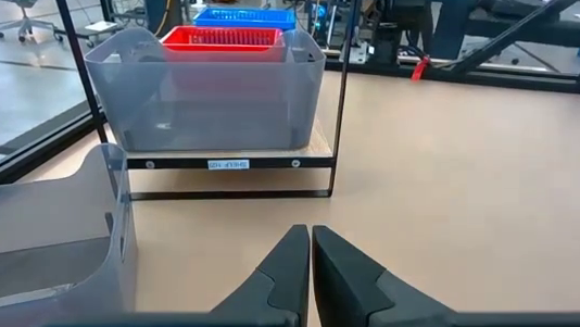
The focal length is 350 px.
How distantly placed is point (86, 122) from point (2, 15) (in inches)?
165.40

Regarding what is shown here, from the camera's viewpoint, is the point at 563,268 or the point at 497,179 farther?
the point at 497,179

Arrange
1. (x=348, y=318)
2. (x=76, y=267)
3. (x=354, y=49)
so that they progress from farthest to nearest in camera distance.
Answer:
(x=354, y=49) → (x=76, y=267) → (x=348, y=318)

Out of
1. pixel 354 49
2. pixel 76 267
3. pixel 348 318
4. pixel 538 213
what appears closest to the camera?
pixel 348 318

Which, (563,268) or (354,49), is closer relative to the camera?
(563,268)

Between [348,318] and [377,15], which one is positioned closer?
[348,318]

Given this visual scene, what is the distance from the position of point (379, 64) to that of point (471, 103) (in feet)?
0.615

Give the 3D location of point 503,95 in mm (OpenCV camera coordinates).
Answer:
(366, -117, 617)

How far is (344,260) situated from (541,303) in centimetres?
24.5

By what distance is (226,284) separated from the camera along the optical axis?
24.8 centimetres

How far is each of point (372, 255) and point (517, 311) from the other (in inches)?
4.04

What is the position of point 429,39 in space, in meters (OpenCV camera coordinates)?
(0.267, -0.237, 0.689)

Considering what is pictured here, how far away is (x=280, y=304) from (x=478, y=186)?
36.8 cm

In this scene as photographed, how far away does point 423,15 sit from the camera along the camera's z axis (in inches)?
24.81

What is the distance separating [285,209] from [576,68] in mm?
684

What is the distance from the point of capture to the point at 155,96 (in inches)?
11.09

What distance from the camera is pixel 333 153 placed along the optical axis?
1.043 feet

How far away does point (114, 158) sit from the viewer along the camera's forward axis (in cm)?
26.8

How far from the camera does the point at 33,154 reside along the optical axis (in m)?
0.358

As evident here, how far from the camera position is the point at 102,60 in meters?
0.287

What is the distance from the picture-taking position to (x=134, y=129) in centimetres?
29.6

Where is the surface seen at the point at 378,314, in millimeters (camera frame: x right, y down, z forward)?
(14, 25, 57)

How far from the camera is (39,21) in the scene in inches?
126.81
